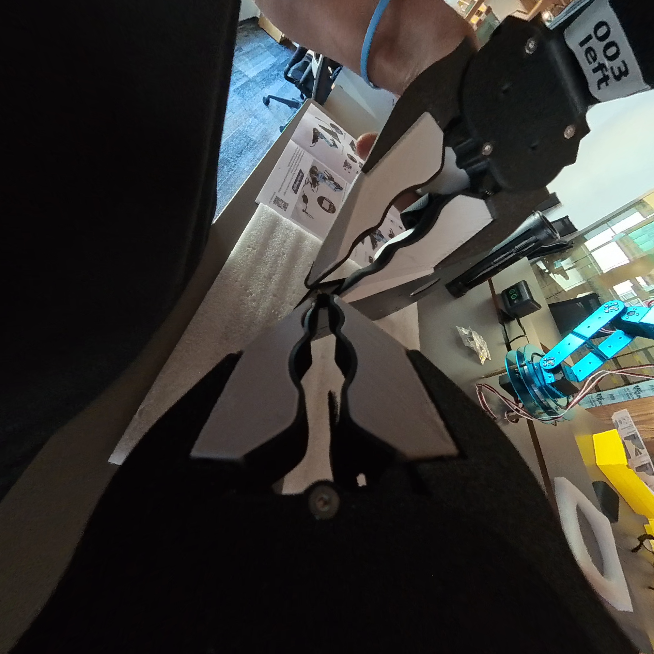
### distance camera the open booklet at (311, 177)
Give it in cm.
About 45.5 cm

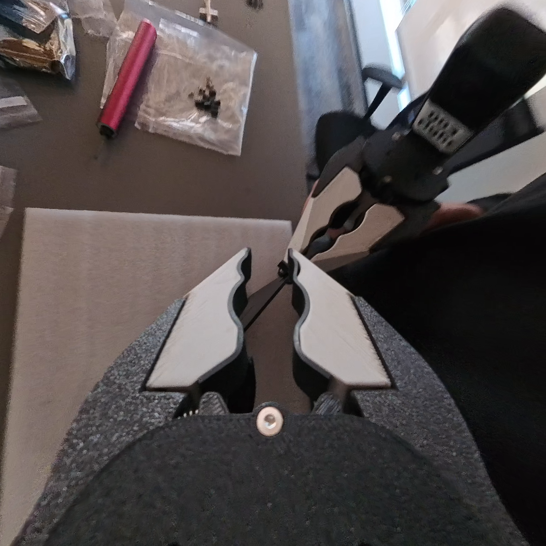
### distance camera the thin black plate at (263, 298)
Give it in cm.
About 15.9 cm

